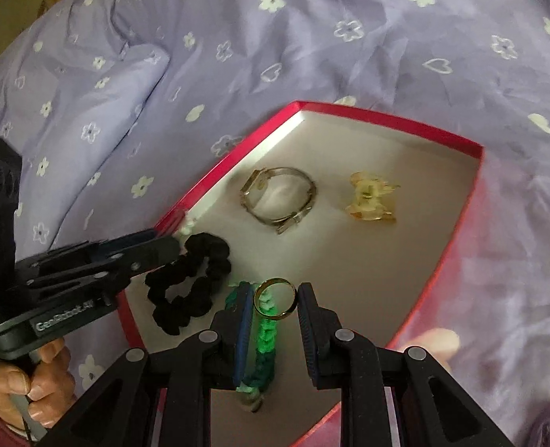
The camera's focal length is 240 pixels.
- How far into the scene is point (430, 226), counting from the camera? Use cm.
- about 14.2 centimetres
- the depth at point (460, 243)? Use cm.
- about 12.7 centimetres
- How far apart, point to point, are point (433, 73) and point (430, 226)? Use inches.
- about 8.0 inches
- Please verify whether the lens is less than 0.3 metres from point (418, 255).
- yes
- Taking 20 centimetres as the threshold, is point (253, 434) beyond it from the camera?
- no
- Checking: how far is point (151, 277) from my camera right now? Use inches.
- about 7.1 inches
